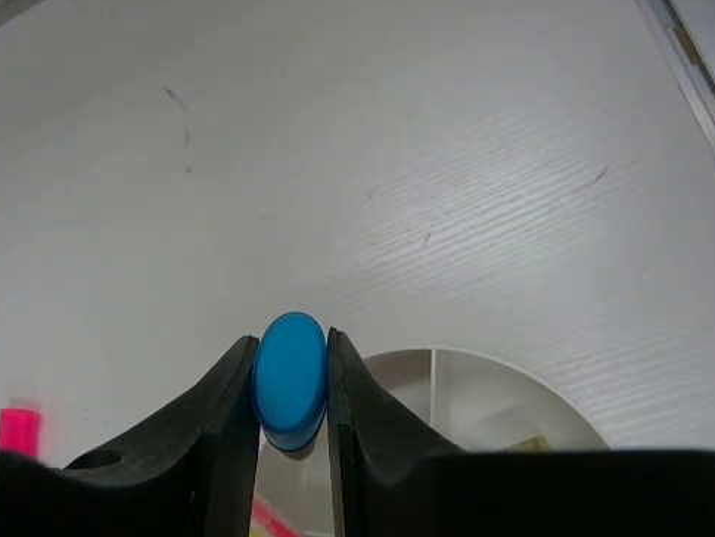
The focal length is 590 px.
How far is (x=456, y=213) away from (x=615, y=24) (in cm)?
12.7

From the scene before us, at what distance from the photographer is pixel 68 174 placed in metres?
0.379

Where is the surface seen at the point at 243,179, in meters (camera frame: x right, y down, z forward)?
(-0.069, -0.054, 0.349)

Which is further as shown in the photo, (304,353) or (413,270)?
(413,270)

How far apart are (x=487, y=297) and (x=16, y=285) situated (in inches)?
12.06

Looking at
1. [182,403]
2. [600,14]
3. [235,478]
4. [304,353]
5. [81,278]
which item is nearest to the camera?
[235,478]

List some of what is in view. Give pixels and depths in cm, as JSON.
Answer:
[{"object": "blue-capped marker", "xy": [291, 378], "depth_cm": 11.3}]

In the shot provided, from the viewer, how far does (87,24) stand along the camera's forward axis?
0.390 m

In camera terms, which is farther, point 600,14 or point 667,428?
point 600,14

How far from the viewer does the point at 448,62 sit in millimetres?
329

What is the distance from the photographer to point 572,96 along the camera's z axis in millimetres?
312

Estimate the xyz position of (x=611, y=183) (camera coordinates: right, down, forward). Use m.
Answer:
(0.127, -0.043, 0.303)

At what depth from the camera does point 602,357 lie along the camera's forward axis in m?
0.294

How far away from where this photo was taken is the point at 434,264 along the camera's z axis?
317 millimetres

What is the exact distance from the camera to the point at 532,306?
11.95 inches

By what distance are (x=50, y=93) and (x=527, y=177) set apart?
32.1 centimetres

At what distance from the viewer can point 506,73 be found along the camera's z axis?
1.053ft

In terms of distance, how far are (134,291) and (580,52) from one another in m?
0.290
